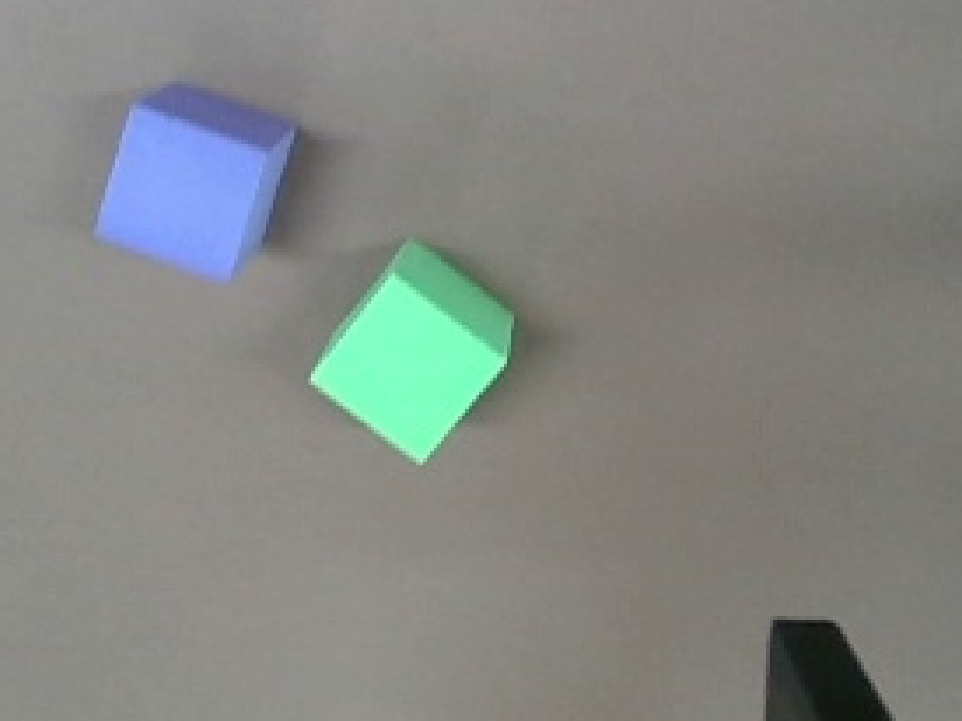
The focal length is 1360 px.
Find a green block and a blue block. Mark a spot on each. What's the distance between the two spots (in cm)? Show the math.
Green block: pixel (421, 348), depth ≈ 56.0 cm
Blue block: pixel (204, 155), depth ≈ 55.1 cm
Difference in the image plane ≈ 11.8 cm
Depth difference = 56.0 - 55.1 = 0.9 cm
Total distance = √(difference in the image plane² + depth difference²) = √(11.8² + 0.9²) = 11.8 cm
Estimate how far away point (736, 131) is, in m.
0.59
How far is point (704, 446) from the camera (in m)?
0.62
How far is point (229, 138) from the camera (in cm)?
55.0
